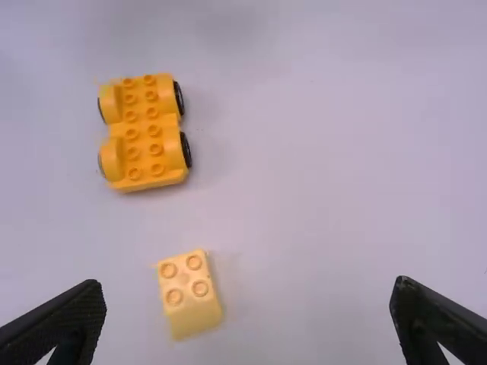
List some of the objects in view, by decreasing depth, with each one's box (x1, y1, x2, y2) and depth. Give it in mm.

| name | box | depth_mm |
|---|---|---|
| orange toy car base | [98, 74, 192, 192] | 213 |
| light yellow toy block | [157, 249, 223, 340] | 170 |

